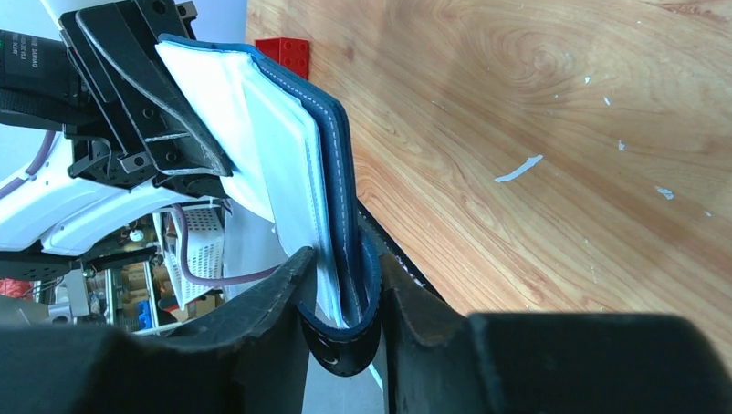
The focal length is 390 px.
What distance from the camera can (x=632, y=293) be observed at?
17.3 centimetres

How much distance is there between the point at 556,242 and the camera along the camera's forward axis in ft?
0.665

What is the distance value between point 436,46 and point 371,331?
0.216 meters

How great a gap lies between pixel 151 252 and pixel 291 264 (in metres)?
1.394

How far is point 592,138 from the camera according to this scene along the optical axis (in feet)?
0.597

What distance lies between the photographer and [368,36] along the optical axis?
33.0cm

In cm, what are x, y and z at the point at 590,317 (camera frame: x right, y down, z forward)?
(2.0, 1.0, 3.5)

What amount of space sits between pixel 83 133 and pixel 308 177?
0.285 m

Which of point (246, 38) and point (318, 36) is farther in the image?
point (246, 38)

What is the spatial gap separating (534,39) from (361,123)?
17.7cm

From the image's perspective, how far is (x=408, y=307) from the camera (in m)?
0.087

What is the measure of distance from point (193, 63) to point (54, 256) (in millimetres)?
457

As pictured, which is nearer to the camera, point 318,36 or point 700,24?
point 700,24

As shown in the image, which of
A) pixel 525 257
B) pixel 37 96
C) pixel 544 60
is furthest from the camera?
pixel 37 96

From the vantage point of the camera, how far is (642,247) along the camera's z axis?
0.169 m

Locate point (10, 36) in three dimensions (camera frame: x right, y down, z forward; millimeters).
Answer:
(-239, -114, 259)

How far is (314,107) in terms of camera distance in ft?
0.398

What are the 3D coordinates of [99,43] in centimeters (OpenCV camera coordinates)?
(-14.8, -9.1, 21.4)

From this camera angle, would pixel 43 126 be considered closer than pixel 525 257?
No

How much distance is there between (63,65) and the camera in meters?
0.273

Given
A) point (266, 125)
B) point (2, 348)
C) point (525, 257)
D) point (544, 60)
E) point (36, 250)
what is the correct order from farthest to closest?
point (36, 250), point (525, 257), point (544, 60), point (266, 125), point (2, 348)

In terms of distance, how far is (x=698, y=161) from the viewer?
5.88 inches

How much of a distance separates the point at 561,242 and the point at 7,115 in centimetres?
37.2
